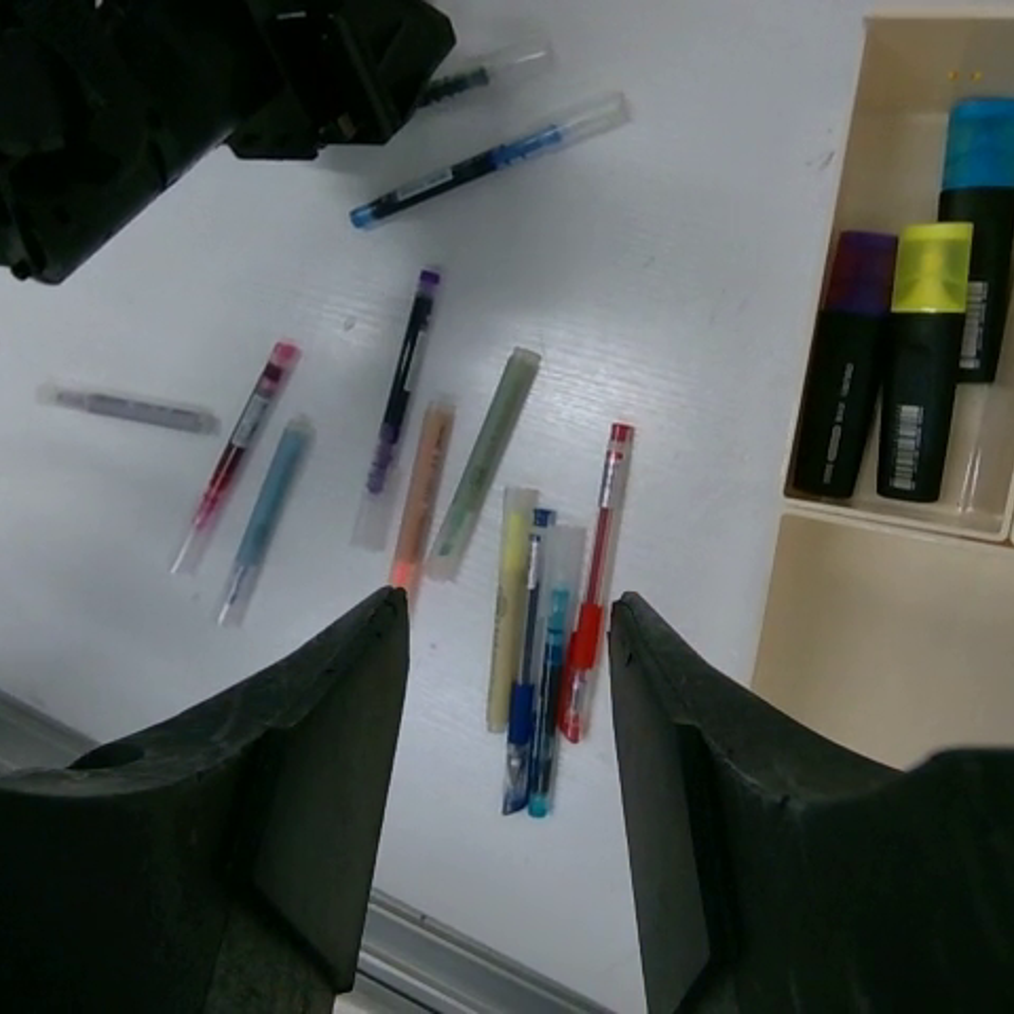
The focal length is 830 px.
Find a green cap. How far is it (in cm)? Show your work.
Position in the image: (934, 252)
Opposite edges: (929, 312), (935, 225)
Span in pixels = √((935 - 929)² + (312 - 225)²) = 87 px
Physical span ≈ 3.1 cm
Depth = focal length · physical span / span in pixels = 830 · 3.1 / 87 = 29.6 cm
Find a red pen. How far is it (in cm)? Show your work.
Position in the image: (573, 706)
Opposite edges: (569, 739), (622, 422)
Span in pixels = √((622 - 569)² + (739 - 422)²) = 321 px
Physical span ≈ 14.9 cm
Depth = focal length · physical span / span in pixels = 830 · 14.9 / 321 = 38.5 cm
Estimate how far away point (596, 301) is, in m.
0.38
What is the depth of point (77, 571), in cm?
48.5
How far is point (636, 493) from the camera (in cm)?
37.8
